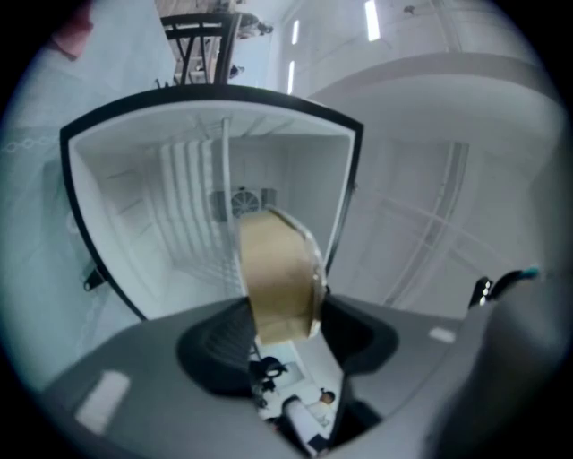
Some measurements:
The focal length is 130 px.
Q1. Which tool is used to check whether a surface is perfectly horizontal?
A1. A spirit level

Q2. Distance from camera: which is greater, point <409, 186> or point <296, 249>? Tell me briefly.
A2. Point <409, 186>.

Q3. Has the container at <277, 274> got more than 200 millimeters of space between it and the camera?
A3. no

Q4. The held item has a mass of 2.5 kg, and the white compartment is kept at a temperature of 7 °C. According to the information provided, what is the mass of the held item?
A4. The held item has a mass of 2.5 kg.

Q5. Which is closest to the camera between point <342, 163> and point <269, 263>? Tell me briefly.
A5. point <269, 263>

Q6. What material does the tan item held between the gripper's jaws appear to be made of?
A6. Possibly cardboard or paper

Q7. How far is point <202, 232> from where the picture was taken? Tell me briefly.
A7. Approximately 348 millimeters.

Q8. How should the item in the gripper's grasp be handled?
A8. It should be held firmly but gently, so that it is neither dropped nor crushed.

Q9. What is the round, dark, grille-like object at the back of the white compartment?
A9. It looks like a fan

